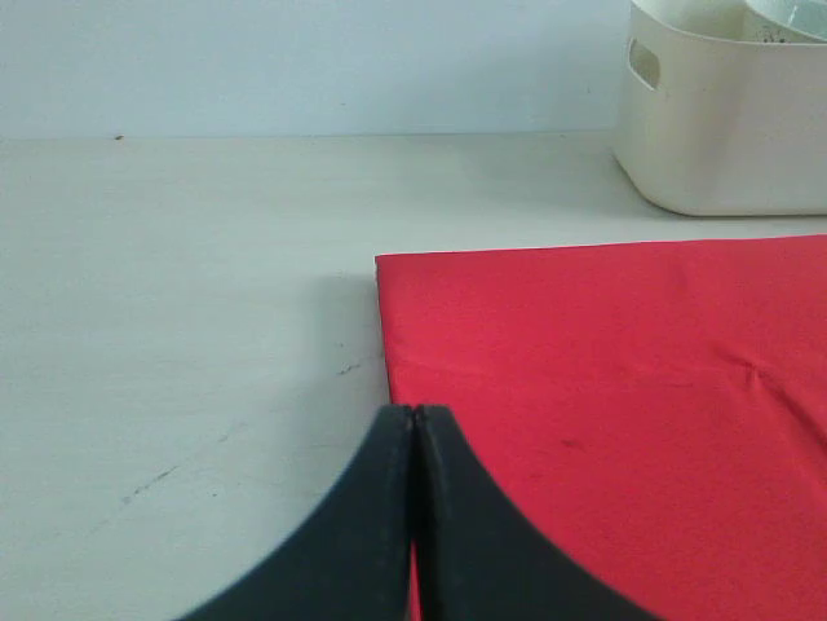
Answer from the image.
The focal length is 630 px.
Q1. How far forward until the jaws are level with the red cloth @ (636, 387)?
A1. 20.1 cm.

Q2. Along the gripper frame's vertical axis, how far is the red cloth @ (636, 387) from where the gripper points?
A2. 10.2 cm down.

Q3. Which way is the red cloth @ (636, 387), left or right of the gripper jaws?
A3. Right.

